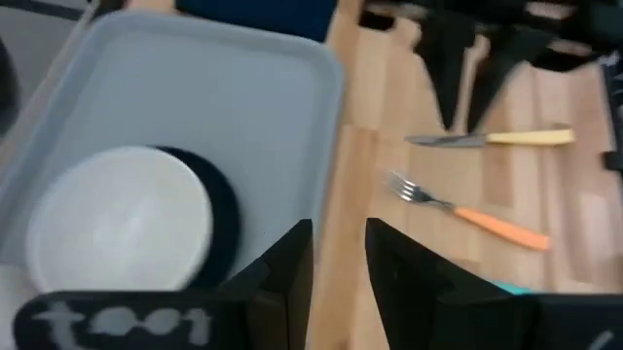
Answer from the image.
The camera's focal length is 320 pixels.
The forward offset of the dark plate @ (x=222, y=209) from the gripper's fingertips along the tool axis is 21.3 cm.
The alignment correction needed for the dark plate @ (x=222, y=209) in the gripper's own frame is 11.0 cm left and 9.4 cm down.
